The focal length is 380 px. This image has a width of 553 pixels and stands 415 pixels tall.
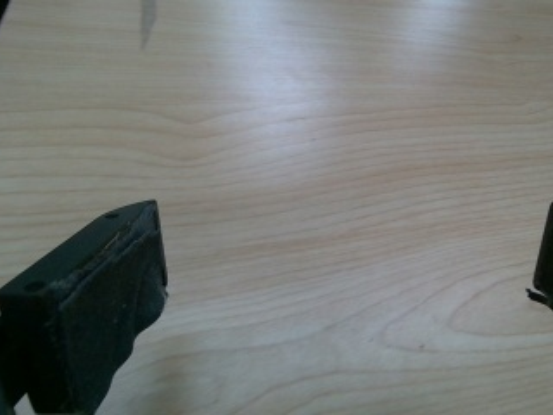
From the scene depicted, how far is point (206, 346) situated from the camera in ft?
0.378

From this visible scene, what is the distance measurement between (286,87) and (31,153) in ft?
0.403

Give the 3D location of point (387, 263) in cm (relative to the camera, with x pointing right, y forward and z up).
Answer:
(4.3, 14.2, -2.2)

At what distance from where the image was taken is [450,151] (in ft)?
0.627

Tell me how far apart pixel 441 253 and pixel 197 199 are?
100 mm

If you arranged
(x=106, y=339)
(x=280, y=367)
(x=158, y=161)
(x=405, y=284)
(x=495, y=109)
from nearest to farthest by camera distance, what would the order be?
(x=106, y=339) → (x=280, y=367) → (x=405, y=284) → (x=158, y=161) → (x=495, y=109)

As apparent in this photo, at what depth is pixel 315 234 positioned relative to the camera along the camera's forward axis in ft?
0.481

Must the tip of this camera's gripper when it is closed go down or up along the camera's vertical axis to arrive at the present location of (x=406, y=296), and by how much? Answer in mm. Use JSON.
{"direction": "down", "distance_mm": 26}

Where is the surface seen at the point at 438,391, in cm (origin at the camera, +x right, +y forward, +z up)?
(5.1, 11.3, -5.8)

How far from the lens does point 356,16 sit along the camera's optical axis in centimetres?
28.3

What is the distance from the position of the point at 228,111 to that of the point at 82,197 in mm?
78

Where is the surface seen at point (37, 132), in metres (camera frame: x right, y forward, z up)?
(-0.097, 0.160, 0.031)

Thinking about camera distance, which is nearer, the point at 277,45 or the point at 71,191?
the point at 71,191

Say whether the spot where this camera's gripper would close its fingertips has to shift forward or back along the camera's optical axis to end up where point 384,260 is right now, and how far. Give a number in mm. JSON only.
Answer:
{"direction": "forward", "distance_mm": 32}

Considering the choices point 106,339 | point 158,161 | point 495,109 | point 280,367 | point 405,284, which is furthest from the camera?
point 495,109

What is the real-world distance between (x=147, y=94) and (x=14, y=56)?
67 millimetres

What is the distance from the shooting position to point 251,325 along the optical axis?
0.397 feet

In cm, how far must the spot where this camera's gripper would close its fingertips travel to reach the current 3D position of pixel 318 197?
4.8

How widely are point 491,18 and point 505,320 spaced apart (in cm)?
32.0

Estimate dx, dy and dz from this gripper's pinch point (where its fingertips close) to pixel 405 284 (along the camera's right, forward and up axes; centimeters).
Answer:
(2.8, 2.6, -2.3)

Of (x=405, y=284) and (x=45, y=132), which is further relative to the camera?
(x=45, y=132)

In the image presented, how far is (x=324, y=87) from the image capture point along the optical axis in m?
0.213

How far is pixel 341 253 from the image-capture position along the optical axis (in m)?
0.142

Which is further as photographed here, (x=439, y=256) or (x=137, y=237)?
(x=439, y=256)

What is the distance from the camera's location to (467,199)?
16.9 centimetres

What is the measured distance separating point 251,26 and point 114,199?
0.161 metres

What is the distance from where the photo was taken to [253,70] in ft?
0.702
